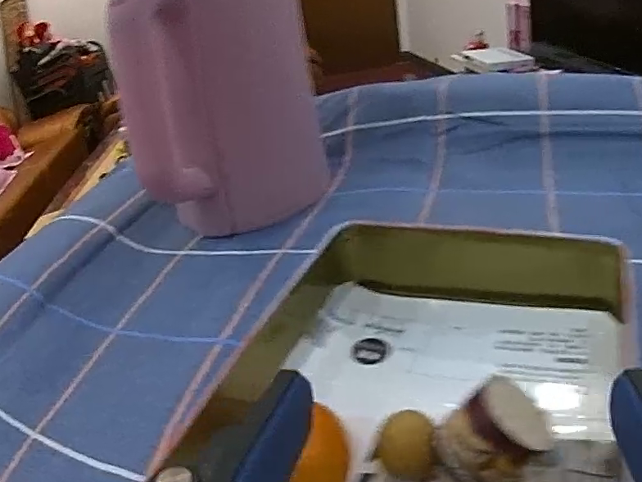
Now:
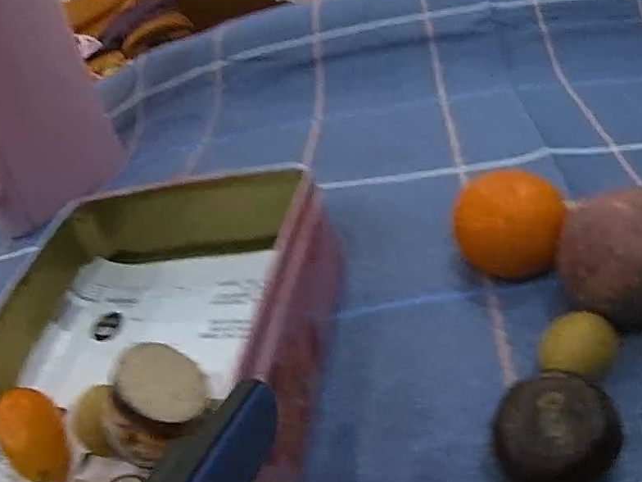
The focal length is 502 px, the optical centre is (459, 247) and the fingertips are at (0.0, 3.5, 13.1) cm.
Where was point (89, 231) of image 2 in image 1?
[348, 254]
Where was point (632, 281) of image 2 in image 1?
out of view
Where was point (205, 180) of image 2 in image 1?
[502, 233]
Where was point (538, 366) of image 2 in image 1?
out of view
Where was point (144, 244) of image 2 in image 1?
[401, 278]
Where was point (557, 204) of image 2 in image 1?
out of view
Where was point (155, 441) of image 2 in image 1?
[509, 468]
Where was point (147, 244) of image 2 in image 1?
[405, 279]
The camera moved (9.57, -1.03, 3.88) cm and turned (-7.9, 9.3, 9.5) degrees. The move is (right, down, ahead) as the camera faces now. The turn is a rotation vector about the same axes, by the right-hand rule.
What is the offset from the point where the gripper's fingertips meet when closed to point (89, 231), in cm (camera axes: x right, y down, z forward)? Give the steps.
Same point in image 1: (348, 254)
Lens distortion: too large to triangulate
Depth by eye: about 21.5 cm
Right of the camera: about -19.8 cm
Down from the camera: about -0.8 cm
From the fingertips = (right, down, depth) - fingertips = (-19.8, -0.8, 21.5) - (0.0, 3.5, 13.1) = (-19.8, -4.3, 8.4) cm
Between the fingers? no
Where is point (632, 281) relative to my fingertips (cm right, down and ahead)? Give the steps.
Same point in image 1: out of view, so can't triangulate
Depth by eye: about 15.3 cm
Right of the camera: about 5.5 cm
Down from the camera: about 1.1 cm
From the fingertips = (right, down, depth) - fingertips = (5.5, 1.1, 15.3) - (0.0, 3.5, 13.1) = (5.5, -2.4, 2.2) cm
Between the fingers? no
